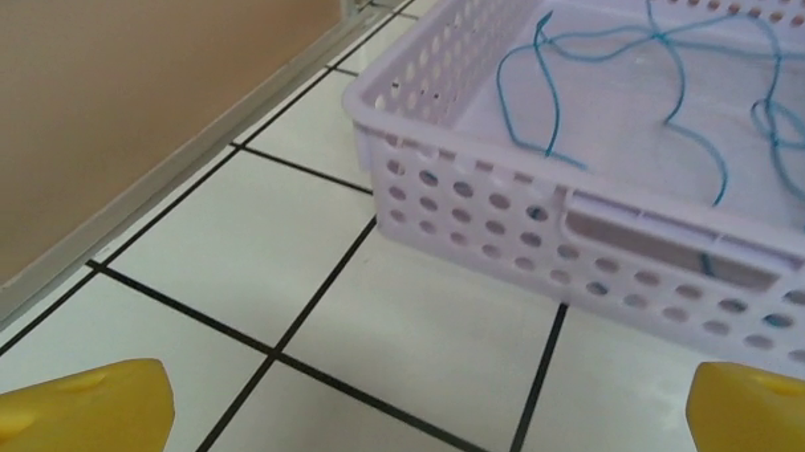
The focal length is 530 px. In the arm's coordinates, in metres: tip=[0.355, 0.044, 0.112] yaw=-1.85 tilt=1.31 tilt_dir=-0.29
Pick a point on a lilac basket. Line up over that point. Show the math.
Lilac basket: at (451, 141)
Going straight down, the gripper lands: below the image
Offset right in the image: about 0.008 m
Offset up in the image: about 0.105 m
Image right, in the arm's axes = (cos(yaw), sin(yaw)) = (cos(-1.85), sin(-1.85)) = (-0.276, -0.961)
Image up, in the arm's axes = (-sin(yaw), cos(yaw)) = (0.961, -0.276)
Move = offset right * image right + offset up * image up = 0.008 * (-0.276, -0.961) + 0.105 * (0.961, -0.276) = (0.099, -0.037) m
Goal = tip + move = (0.355, 0.044) + (0.099, -0.037) = (0.454, 0.007) m
Distance to move = sqrt(0.099^2 + (-0.037)^2) = 0.106 m
Lined up before the move (within 0.02 m)? 0.106 >= 0.02, so no
